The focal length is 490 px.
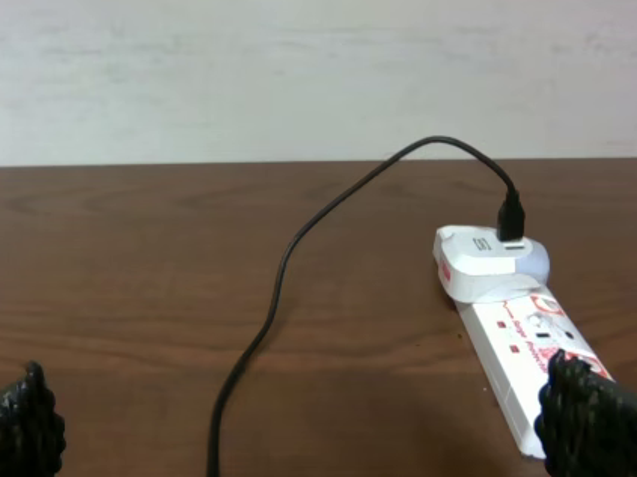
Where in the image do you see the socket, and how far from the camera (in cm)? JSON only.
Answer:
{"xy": [520, 333], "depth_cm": 30.9}

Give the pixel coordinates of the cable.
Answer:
[270, 319]

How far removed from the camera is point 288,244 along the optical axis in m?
0.447

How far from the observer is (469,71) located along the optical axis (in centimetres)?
56.7

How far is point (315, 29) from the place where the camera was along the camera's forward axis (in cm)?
53.7

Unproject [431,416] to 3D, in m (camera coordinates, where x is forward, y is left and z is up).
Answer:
(0.286, -0.065, -0.103)

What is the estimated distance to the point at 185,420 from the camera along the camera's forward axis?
0.924 feet

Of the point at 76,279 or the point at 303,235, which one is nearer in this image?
the point at 76,279

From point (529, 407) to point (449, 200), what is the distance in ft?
0.931

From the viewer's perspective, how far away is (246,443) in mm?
269

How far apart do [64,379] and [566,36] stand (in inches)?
23.26

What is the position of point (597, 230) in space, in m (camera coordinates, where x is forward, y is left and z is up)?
(0.467, -0.258, 0.007)

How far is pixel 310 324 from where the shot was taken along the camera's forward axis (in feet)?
1.161

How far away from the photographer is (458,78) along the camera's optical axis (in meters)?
0.571

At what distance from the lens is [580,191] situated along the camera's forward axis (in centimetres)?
53.5

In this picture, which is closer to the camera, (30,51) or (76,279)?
(76,279)

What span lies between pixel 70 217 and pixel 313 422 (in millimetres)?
352

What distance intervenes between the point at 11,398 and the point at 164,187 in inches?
19.47

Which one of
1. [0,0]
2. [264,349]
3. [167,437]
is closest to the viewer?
[167,437]

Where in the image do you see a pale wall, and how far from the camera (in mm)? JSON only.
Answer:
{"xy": [262, 62], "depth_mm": 553}
